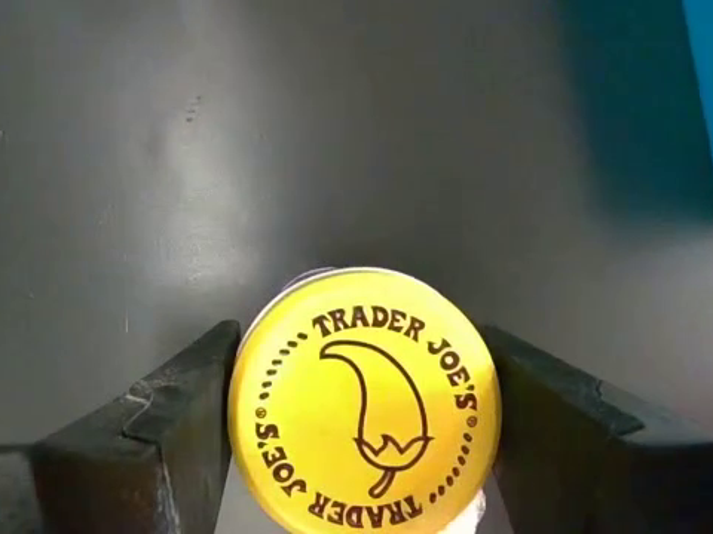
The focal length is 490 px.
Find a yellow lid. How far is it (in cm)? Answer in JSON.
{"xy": [367, 402], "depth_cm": 7.9}
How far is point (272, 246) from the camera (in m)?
0.19
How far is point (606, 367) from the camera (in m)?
0.19
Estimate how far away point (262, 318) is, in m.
0.08
